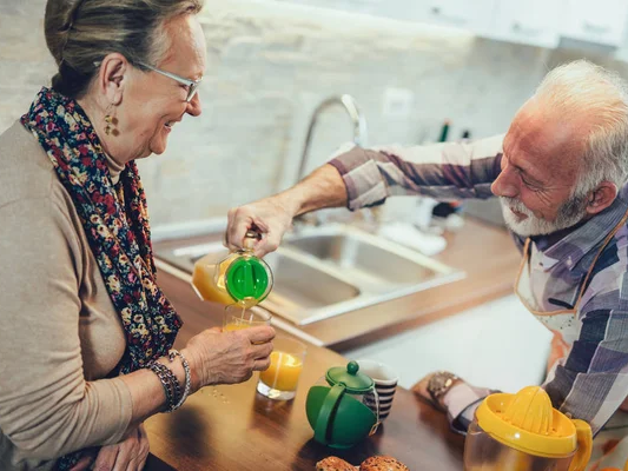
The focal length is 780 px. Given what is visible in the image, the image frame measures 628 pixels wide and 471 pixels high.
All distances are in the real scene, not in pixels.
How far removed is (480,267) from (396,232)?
0.33 m

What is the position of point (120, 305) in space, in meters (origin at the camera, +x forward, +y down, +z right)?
(1.20, 0.11, -0.30)

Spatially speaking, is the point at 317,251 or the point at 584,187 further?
the point at 317,251

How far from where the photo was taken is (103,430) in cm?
111

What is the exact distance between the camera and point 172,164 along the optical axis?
7.13 ft

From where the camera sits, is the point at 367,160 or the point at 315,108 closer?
the point at 367,160

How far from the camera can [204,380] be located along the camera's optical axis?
1253mm

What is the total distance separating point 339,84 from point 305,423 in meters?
1.53

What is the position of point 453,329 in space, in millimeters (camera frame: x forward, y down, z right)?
(2332, 279, 414)

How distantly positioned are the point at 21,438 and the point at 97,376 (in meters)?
0.16

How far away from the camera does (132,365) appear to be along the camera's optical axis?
1.26 meters

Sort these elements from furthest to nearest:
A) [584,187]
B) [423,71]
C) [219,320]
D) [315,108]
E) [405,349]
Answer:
[423,71]
[315,108]
[405,349]
[219,320]
[584,187]

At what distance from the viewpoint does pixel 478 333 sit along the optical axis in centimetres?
244

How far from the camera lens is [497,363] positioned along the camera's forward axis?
253 cm

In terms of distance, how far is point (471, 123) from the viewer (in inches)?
141

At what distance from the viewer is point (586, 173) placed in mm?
1443

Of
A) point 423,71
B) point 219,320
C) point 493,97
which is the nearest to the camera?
point 219,320

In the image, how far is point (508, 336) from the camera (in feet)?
8.53

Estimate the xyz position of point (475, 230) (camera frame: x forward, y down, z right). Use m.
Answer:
(3.21, -0.02, 0.66)

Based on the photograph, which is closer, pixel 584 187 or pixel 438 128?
pixel 584 187

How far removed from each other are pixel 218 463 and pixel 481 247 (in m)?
1.91

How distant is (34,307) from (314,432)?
58 centimetres

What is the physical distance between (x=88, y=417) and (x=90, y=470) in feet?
0.62
